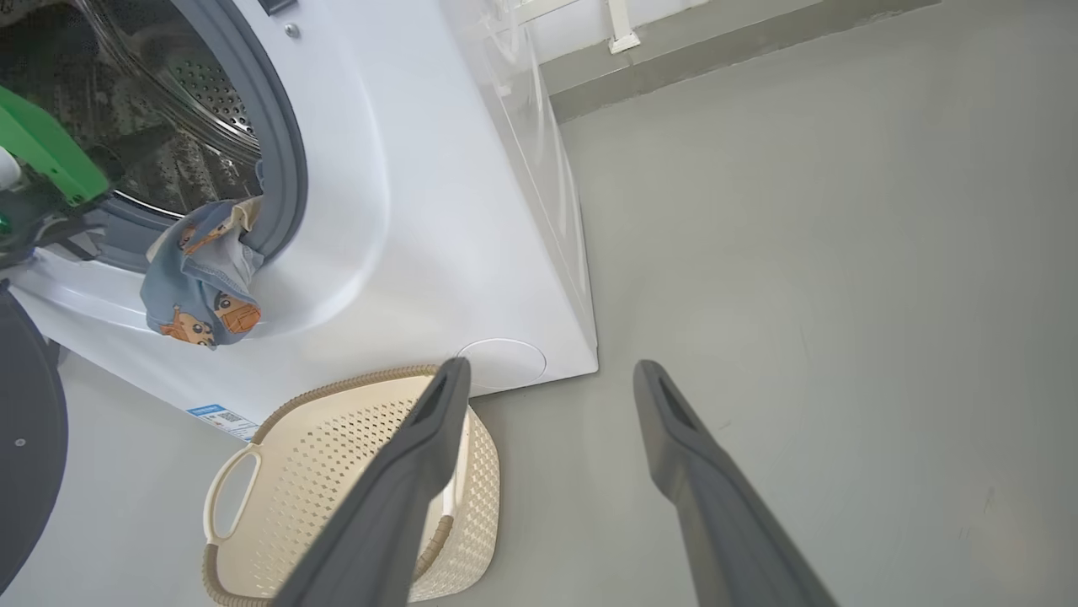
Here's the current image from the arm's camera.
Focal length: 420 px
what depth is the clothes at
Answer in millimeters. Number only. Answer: 353
